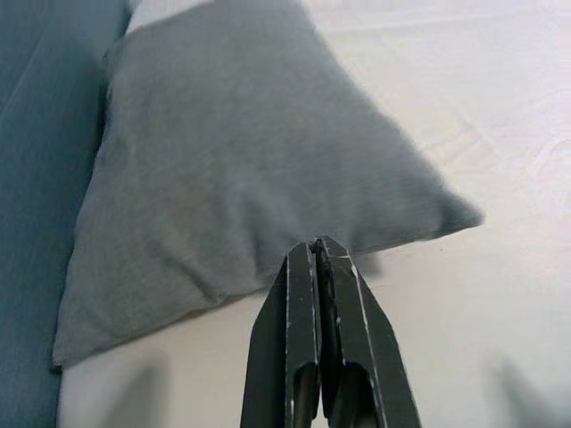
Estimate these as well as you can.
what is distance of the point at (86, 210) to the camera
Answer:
24.8 cm
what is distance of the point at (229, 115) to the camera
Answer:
23.7 cm
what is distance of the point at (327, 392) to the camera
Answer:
7.0 cm
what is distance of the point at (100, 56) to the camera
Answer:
40.1 cm
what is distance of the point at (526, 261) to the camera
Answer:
25.7 cm
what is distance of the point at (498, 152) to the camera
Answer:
33.5 cm
